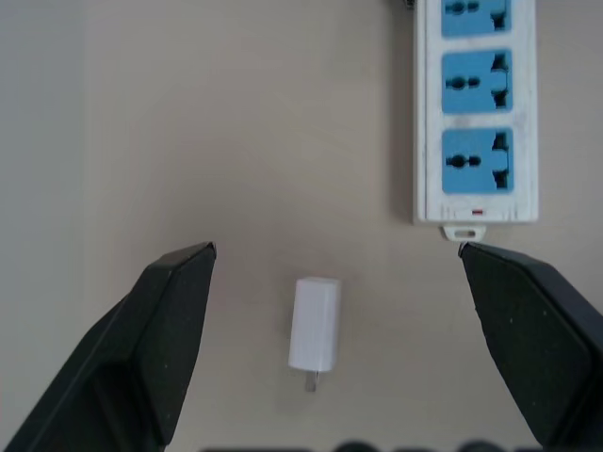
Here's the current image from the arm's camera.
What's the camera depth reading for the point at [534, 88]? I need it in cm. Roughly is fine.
17 cm
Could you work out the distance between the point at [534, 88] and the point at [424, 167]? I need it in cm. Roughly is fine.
6 cm
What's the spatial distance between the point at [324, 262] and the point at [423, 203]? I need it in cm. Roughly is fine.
7 cm
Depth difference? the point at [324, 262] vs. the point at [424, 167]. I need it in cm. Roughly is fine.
4 cm
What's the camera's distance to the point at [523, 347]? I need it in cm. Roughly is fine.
7 cm
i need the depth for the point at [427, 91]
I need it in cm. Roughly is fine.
18 cm
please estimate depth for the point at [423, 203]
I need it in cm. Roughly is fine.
18 cm
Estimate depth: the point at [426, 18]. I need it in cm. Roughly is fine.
18 cm
